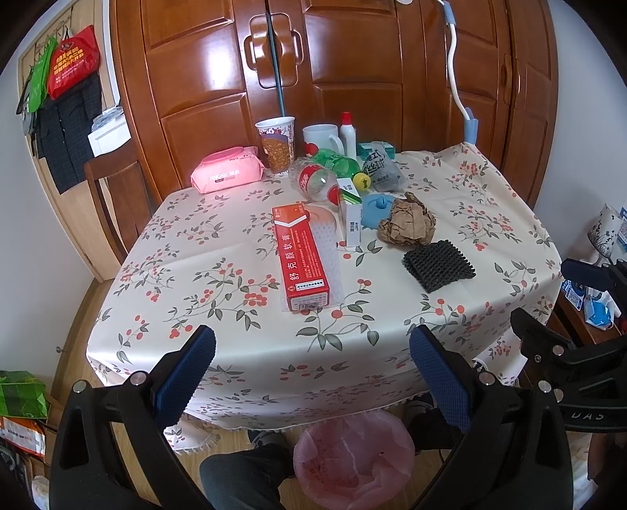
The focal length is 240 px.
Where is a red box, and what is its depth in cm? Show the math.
Location: (305, 282)
Edges: (280, 260), (318, 253)
Span in pixels = sqrt((318 - 280)**2 + (260 - 253)**2) = 39 px
Actual span ~ 4.1 cm
Depth = focal length * actual span / span in pixels = 240 * 4.1 / 39 = 25.2 cm
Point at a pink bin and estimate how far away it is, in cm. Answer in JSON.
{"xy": [351, 463], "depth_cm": 57.2}
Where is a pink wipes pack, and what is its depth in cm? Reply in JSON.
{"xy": [238, 165], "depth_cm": 48.8}
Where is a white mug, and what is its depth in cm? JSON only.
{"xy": [318, 135], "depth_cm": 47.7}
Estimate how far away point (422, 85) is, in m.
0.467
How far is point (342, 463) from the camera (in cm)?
57.4
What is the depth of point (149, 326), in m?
0.257
